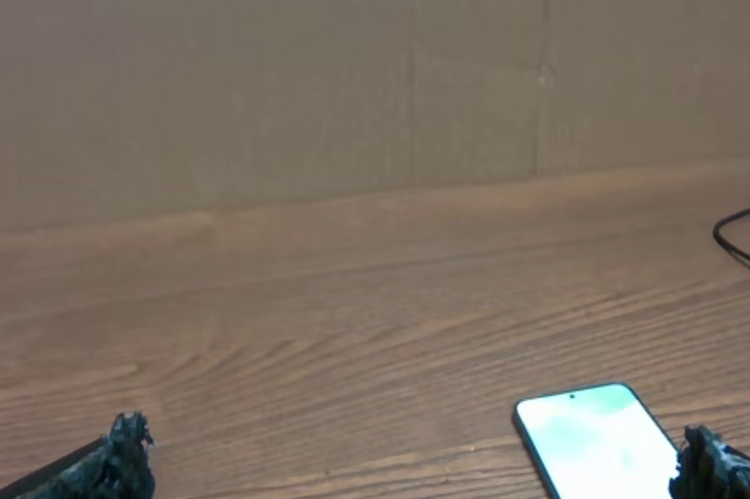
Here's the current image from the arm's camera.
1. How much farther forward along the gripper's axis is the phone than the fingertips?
156 millimeters
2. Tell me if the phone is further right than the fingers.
yes
